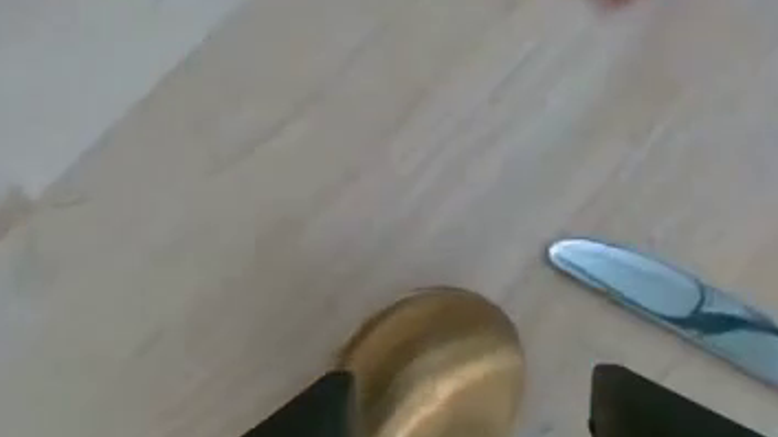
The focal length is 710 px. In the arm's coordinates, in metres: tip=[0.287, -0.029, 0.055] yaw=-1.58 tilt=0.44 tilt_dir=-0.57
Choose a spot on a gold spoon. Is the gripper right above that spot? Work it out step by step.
Gold spoon: at (440, 389)
Spot straight below the gripper: (402, 362)
Error right in the picture ~ 0.009 m
Error up in the picture ~ -0.006 m
Picture right, in the arm's axes = (cos(yaw), sin(yaw)) = (cos(-1.58), sin(-1.58)) = (-0.009, -1.000)
Picture up, in the arm's axes = (-sin(yaw), cos(yaw)) = (1.000, -0.009)
Move = error right * picture right + error up * picture up = 0.009 * (-0.009, -1.000) + (-0.006) * (1.000, -0.009) = (-0.006, -0.009) m
Target = tip + move = (0.287, -0.029) + (-0.006, -0.009) = (0.281, -0.038) m
Length of the move = sqrt((-0.006)**2 + (-0.009)**2) = 0.011 m
Lined up (within 0.02 m)? 0.011 < 0.02, so yes
